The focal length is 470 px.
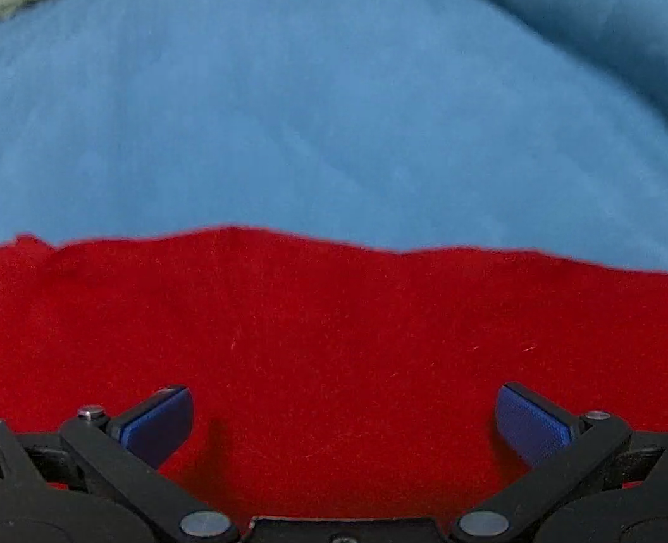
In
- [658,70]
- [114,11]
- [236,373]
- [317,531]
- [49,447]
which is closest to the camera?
[317,531]

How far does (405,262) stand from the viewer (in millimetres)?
210

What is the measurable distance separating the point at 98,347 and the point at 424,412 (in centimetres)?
13.9

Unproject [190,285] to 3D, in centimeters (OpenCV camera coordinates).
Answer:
(-6.5, 0.6, 20.7)

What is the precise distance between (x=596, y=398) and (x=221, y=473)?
0.14 m

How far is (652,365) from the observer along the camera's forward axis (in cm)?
16.6

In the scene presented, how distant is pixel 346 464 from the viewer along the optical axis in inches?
5.98

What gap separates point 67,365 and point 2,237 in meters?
0.13

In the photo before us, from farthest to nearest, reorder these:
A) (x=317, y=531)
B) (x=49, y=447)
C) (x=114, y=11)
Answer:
(x=114, y=11), (x=49, y=447), (x=317, y=531)

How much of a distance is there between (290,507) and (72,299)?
0.15 metres

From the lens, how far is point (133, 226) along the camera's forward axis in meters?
0.24

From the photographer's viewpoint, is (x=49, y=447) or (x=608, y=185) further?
(x=608, y=185)

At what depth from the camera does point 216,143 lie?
0.29m

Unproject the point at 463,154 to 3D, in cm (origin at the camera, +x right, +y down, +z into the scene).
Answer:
(7.7, -7.0, 26.7)

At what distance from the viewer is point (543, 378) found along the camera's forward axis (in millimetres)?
169

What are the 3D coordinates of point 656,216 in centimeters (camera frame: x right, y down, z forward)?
(18.6, -3.3, 22.5)

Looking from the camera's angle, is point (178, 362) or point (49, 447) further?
point (178, 362)

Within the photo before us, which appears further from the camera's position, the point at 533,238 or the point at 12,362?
the point at 533,238

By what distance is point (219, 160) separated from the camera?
27.8 cm

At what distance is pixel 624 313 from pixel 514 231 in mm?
70

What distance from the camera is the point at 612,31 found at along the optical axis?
0.29 meters

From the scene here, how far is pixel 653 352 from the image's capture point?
0.17m

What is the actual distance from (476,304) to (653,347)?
3.34 inches
